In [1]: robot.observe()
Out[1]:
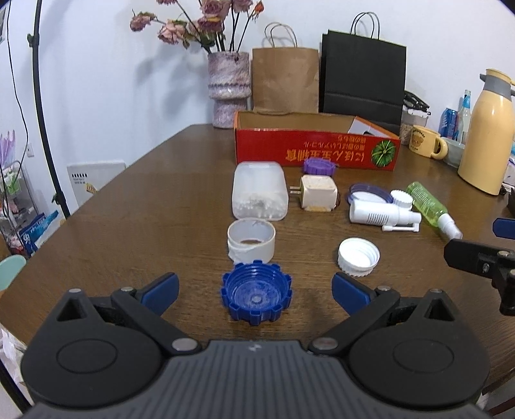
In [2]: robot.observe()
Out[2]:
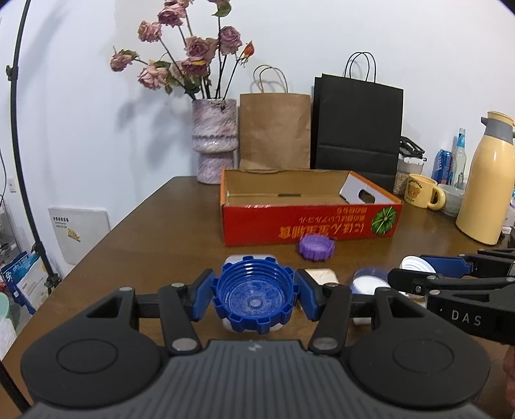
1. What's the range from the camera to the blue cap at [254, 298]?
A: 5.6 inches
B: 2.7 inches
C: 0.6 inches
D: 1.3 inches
A: 5.6 inches
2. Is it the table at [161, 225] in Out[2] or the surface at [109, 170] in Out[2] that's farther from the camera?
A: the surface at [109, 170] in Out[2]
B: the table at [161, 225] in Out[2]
A: the surface at [109, 170] in Out[2]
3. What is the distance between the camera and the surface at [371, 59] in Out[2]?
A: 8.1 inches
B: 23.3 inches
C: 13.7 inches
B: 23.3 inches
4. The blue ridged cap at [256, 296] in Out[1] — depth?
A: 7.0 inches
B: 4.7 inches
A: 7.0 inches
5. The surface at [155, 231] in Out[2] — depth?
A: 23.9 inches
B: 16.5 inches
B: 16.5 inches
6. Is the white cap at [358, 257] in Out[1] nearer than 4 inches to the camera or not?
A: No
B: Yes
A: No
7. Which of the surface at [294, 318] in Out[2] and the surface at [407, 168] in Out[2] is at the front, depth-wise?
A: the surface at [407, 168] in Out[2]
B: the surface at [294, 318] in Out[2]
B: the surface at [294, 318] in Out[2]
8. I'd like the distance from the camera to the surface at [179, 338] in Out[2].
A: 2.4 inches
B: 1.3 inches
A: 2.4 inches
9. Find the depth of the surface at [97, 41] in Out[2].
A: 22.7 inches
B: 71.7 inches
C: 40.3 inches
A: 22.7 inches
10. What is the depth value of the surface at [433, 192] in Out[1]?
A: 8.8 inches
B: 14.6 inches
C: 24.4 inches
B: 14.6 inches
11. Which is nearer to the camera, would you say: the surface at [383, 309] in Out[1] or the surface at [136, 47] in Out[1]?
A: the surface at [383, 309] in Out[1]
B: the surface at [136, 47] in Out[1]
A: the surface at [383, 309] in Out[1]
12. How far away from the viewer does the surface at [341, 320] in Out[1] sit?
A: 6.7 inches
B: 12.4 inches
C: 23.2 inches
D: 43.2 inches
A: 6.7 inches
